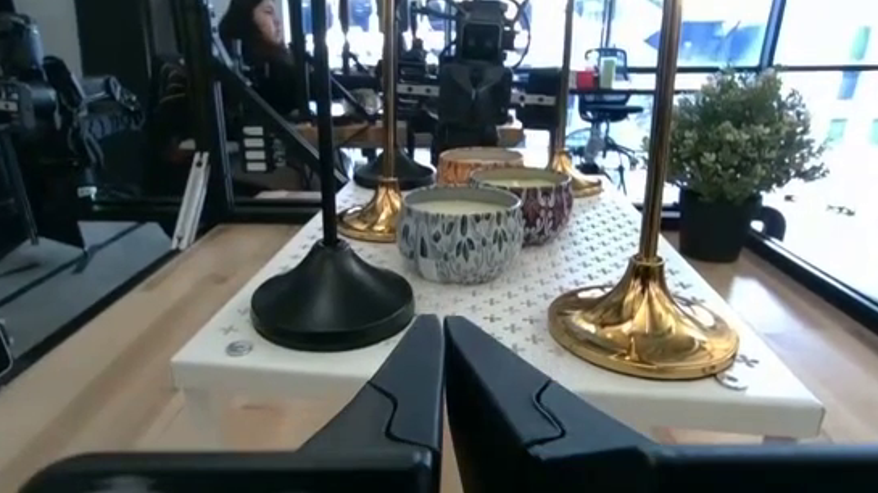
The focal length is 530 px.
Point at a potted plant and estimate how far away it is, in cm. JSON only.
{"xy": [746, 147], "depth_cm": 53.2}
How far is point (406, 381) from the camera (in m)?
0.075
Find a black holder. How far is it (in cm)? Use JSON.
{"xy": [331, 306], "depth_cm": 19.2}
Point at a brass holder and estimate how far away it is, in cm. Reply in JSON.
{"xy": [635, 329], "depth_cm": 17.8}
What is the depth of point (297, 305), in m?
0.194
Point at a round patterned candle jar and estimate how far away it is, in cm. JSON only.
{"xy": [459, 223], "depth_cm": 22.3}
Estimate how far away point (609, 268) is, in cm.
25.2
